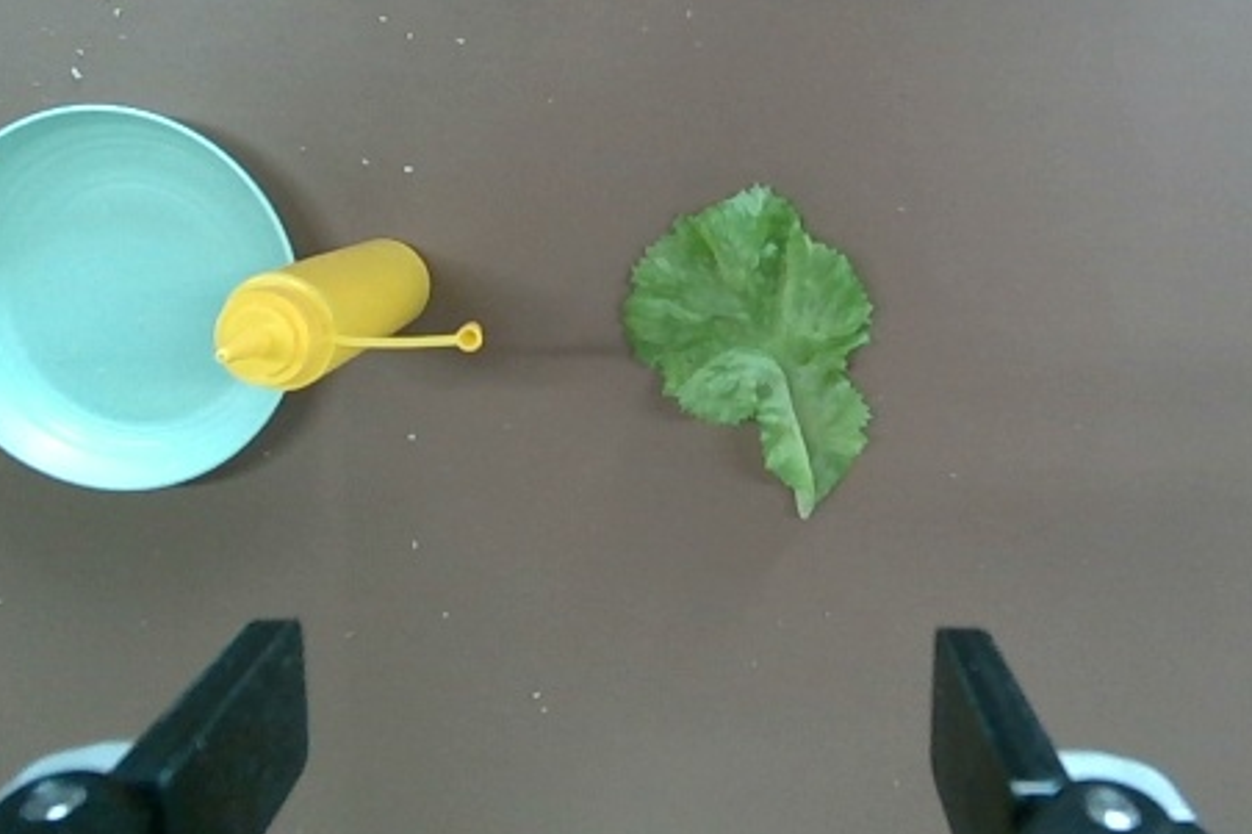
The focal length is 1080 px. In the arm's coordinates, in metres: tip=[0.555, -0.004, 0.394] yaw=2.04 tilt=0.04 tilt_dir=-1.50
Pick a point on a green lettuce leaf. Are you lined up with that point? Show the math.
Green lettuce leaf: at (754, 322)
Spot straight below the gripper: (699, 303)
Offset right in the image ≈ 0.028 m
Offset up in the image ≈ -0.011 m
Image right, in the arm's axes = (cos(yaw), sin(yaw)) = (cos(2.04), sin(2.04)) = (-0.452, 0.892)
Image up, in the arm's axes = (-sin(yaw), cos(yaw)) = (-0.892, -0.452)
Move = offset right × image right + offset up × image up = 0.028 × (-0.452, 0.892) + (-0.011) × (-0.892, -0.452) = (-0.003, 0.030) m
Goal = tip + move = (0.555, -0.004) + (-0.003, 0.030) = (0.552, 0.026) m
Length of the move = √((-0.003)² + 0.030²) = 0.030 m
Lined up (within 0.02 m)? 0.030 ≥ 0.02, so no
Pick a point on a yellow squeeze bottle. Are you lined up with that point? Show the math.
Yellow squeeze bottle: at (319, 314)
Spot straight below the gripper: (699, 303)
Offset right in the image ≈ -0.145 m
Offset up in the image ≈ 0.015 m
Image right, in the arm's axes = (cos(yaw), sin(yaw)) = (cos(2.04), sin(2.04)) = (-0.452, 0.892)
Image up, in the arm's axes = (-sin(yaw), cos(yaw)) = (-0.892, -0.452)
Move = offset right × image right + offset up × image up = -0.145 × (-0.452, 0.892) + 0.015 × (-0.892, -0.452) = (0.052, -0.136) m
Goal = tip + move = (0.555, -0.004) + (0.052, -0.136) = (0.607, -0.140) m
Length of the move = √(0.052² + (-0.136)²) = 0.146 m
Lined up (within 0.02 m)? 0.146 ≥ 0.02, so no
